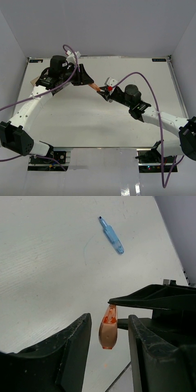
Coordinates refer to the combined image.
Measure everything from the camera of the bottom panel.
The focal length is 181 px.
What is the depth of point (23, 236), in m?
0.364
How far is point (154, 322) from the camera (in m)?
0.237
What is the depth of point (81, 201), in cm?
45.6
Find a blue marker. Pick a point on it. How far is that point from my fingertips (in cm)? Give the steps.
Where the fingertips would meet: pixel (109, 318), depth ≈ 14.9 cm
Blue marker: pixel (112, 236), depth ≈ 49.7 cm
Forward = object depth - fingertip depth = 49.7 - 14.9 = 34.8 cm
Right of the fingertips ≈ -0.3 cm
Down from the fingertips ≈ -18.7 cm
Total distance = sqrt(forward^2 + right^2 + down^2) = sqrt(34.8^2 + (-0.3)^2 + (-18.7)^2) = 39.5 cm
